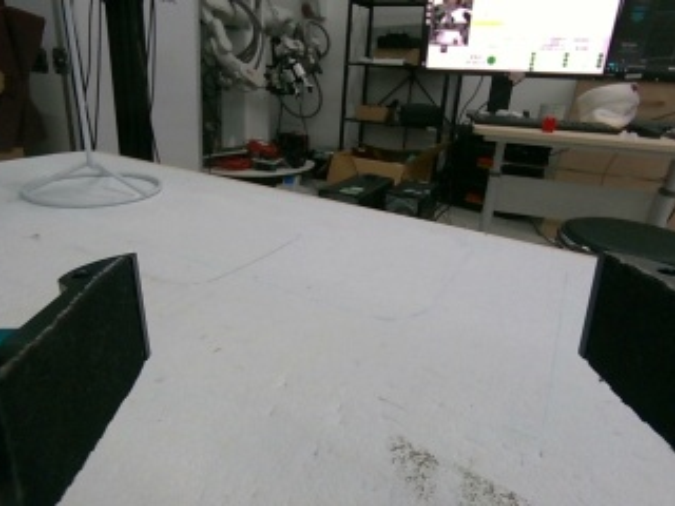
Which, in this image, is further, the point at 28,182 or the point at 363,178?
the point at 363,178

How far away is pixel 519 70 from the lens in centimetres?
160.0

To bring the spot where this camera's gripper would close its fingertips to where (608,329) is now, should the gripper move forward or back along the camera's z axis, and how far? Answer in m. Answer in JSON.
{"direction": "back", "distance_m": 0.020}

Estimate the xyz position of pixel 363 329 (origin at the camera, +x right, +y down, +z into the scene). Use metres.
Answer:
(0.014, 0.042, 0.252)

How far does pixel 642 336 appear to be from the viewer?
0.09 meters

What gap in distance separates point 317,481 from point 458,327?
0.438 ft

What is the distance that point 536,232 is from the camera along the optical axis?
2.48 meters

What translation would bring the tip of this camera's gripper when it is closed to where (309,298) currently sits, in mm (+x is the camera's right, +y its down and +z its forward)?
(-21, 19, 170)

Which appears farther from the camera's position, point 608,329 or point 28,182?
point 28,182

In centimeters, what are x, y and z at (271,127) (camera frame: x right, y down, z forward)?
(-49.7, -93.3, 338.1)

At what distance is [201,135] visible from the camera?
2.58m

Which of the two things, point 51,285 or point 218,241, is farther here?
point 218,241

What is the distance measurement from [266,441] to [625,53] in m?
1.81

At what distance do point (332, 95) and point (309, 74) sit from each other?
13.08 inches

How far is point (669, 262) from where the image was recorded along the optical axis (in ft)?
3.06

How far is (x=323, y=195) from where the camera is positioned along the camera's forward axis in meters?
1.70

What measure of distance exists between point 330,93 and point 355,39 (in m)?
0.40

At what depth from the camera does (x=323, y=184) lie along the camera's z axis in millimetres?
3125

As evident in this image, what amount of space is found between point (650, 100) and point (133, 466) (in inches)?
86.62

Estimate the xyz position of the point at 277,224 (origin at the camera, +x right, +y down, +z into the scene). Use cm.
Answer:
(-5.5, -2.6, 41.1)

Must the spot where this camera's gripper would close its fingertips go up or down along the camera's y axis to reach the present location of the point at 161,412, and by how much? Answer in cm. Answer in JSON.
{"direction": "down", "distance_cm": 5.7}

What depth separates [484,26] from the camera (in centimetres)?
158.4

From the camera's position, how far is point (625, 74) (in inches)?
61.09

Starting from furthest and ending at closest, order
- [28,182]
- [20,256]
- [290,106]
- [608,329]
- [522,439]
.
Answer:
[290,106] → [28,182] → [20,256] → [522,439] → [608,329]

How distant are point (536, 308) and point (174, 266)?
23.9 cm

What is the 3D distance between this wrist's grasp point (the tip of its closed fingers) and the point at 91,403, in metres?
0.06

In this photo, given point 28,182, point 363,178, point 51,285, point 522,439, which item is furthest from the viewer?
point 363,178
